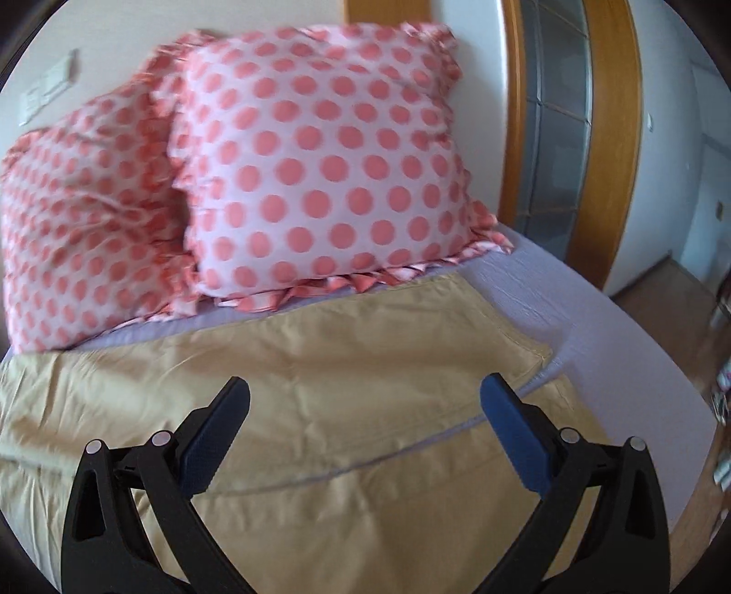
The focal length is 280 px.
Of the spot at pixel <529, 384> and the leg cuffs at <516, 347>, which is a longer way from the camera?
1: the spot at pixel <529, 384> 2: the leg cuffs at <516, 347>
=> 2
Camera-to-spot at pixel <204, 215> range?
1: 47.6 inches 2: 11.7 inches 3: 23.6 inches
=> 2
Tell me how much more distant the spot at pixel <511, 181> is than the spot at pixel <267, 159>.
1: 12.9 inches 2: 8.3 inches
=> 1
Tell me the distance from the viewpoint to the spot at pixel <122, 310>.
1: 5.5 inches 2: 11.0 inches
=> 2
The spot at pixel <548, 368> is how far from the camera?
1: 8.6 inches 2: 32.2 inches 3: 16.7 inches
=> 1
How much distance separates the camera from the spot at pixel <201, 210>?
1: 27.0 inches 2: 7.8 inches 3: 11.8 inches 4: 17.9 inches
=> 3
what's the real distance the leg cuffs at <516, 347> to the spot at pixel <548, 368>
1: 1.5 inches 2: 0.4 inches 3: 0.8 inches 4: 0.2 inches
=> 1
